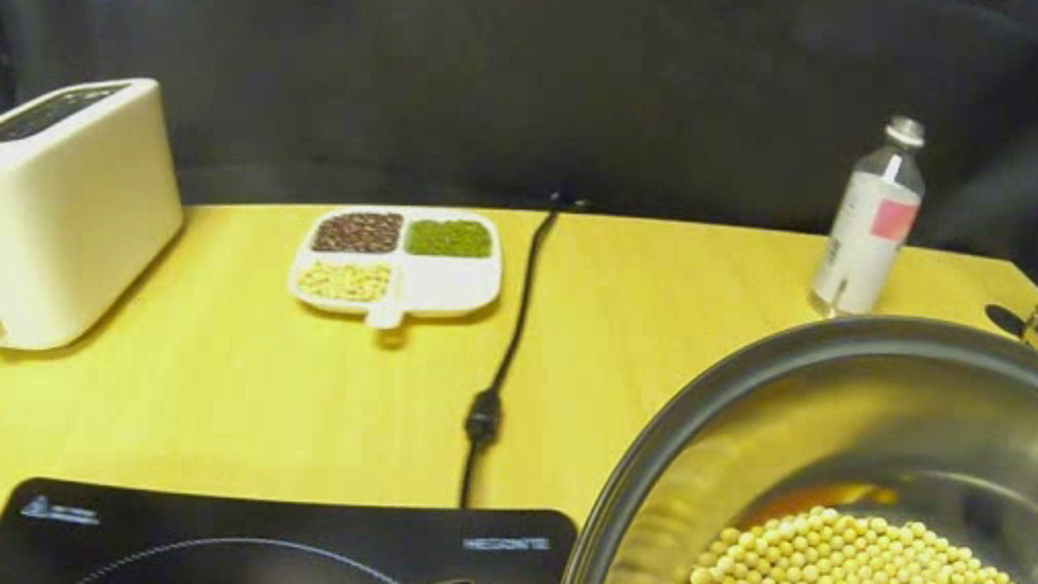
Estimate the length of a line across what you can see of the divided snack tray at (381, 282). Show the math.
Actual size ≈ 15.7 cm
Edge pixels: (292, 267), (500, 267)
Apparent size = 500 - 292 = 208 px
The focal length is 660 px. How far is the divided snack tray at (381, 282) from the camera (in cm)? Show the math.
Depth = focal length * actual size / apparent size = 660 * 15.7 / 208 = 49.8 cm
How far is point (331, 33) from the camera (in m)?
0.51
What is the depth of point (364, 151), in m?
0.60
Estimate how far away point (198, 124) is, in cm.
57.8
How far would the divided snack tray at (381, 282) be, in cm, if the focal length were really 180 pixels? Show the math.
Depth = focal length * actual size / apparent size = 180 * 15.7 / 208 = 13.6 cm
